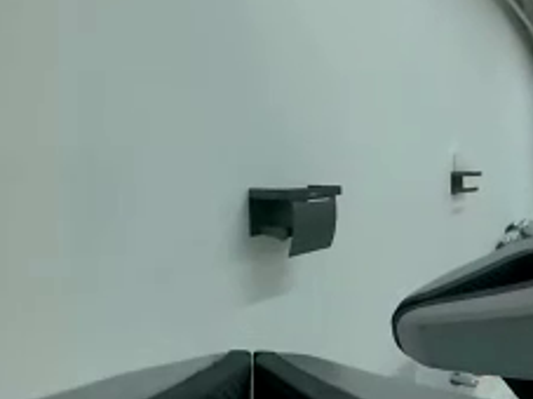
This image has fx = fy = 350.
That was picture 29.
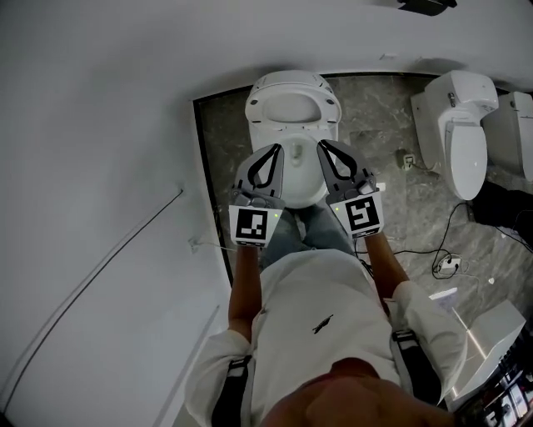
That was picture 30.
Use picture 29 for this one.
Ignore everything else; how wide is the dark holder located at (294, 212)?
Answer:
176 mm.
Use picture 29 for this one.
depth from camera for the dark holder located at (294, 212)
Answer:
643 mm.
